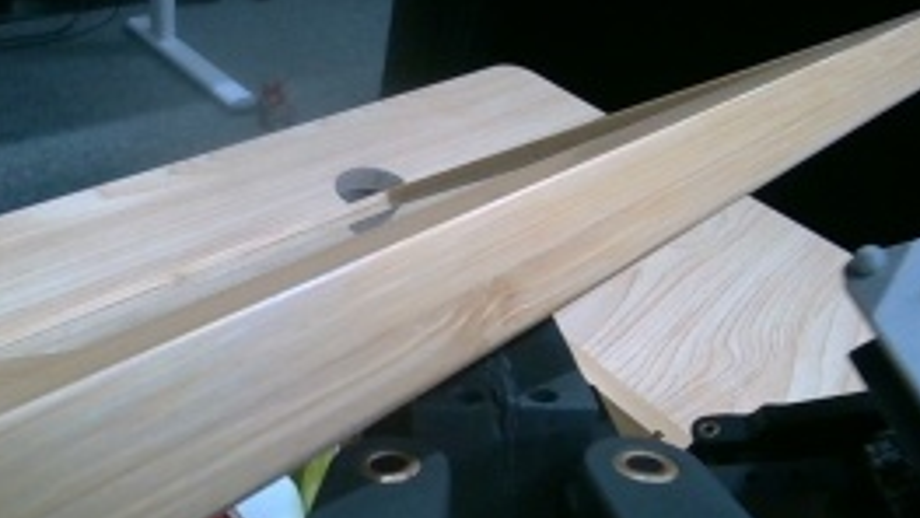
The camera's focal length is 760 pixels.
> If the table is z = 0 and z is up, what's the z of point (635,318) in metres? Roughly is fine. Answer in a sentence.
Its height is 0.00 meters.
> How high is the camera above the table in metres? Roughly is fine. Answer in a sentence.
It's 0.27 meters up.
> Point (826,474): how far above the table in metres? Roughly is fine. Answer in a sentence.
Its height is 0.14 meters.
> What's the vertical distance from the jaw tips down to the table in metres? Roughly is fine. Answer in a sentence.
The tips are 0.19 meters up.
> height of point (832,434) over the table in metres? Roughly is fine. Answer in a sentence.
It's 0.14 meters up.
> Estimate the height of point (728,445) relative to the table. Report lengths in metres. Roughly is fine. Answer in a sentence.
Its height is 0.12 meters.
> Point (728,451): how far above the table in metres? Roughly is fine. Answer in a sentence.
It's 0.12 meters up.
